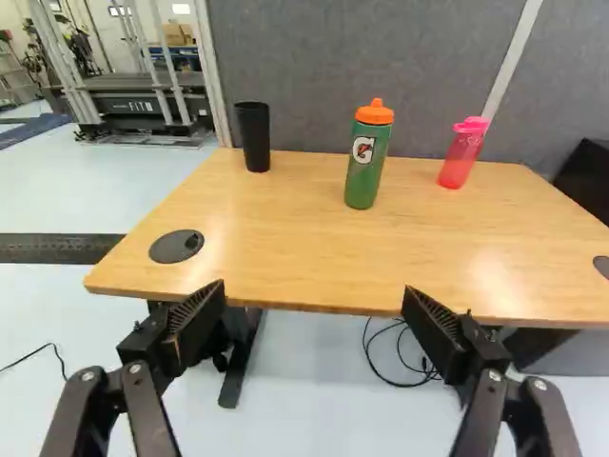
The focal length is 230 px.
The green bottle seen at (363, 167) measures seven centimetres across.
When the black cup seen at (253, 136) and the green bottle seen at (363, 167) are compared by camera distance, the farther is the black cup.
Seen from the camera, the pink bottle seen at (461, 154) lies at a depth of fifty-five centimetres.
The estimate for the length of the green bottle seen at (363, 167) is twenty-two centimetres.
Comparing how far the wooden counter seen at (285, 237) and the grey partition seen at (361, 57) are from the camera, the nearer is the wooden counter.
The span of the black cup seen at (253, 136) from edge to edge is seven centimetres.
